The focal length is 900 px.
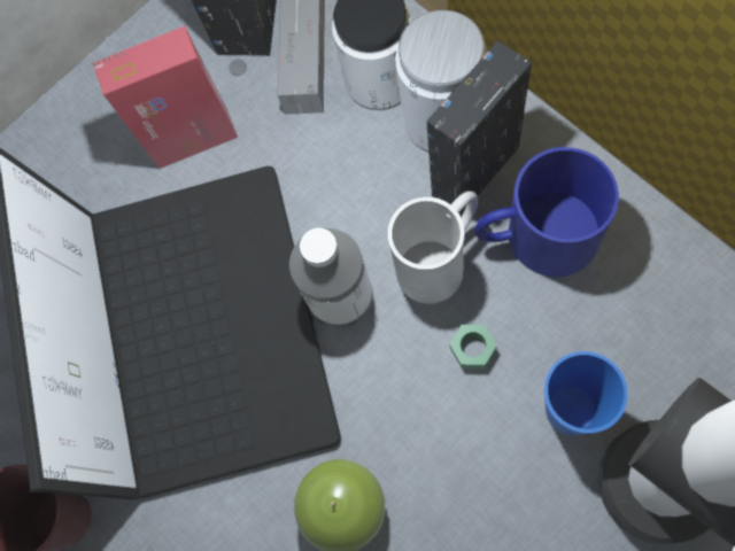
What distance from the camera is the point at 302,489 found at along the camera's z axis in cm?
79.0

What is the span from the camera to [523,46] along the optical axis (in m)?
1.568

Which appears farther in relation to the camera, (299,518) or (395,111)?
(395,111)

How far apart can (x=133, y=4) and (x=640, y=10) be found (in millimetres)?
749

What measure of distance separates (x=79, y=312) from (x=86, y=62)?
1.077 ft

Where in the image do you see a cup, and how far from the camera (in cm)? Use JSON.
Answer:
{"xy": [585, 394], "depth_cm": 84.9}

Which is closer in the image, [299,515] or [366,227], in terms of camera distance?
[299,515]

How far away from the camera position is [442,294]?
2.860 ft

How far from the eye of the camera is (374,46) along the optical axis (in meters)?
0.846

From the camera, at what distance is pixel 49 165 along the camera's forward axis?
97.9 cm

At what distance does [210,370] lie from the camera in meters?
0.881

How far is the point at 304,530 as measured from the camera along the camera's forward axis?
784 mm

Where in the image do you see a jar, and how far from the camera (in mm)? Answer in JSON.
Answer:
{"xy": [370, 48], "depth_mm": 849}

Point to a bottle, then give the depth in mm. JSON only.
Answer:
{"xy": [332, 277], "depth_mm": 778}

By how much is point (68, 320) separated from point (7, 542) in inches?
8.05

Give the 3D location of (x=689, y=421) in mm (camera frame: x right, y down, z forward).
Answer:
(216, 98, 605)

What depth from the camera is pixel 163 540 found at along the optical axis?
2.789 ft

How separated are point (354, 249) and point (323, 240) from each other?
46 millimetres

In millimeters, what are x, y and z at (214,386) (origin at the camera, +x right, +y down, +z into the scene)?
(-149, 108, 876)
